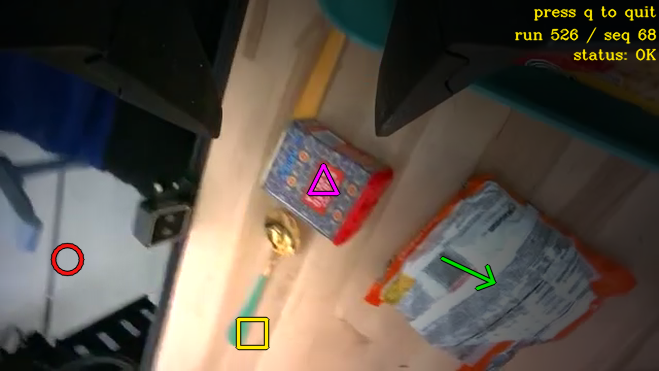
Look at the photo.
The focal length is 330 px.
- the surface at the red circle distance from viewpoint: 2082 millimetres
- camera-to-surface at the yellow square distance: 368 millimetres
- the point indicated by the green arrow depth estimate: 210 millimetres
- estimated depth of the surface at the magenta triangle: 245 millimetres
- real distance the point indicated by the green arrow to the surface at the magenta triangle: 131 millimetres
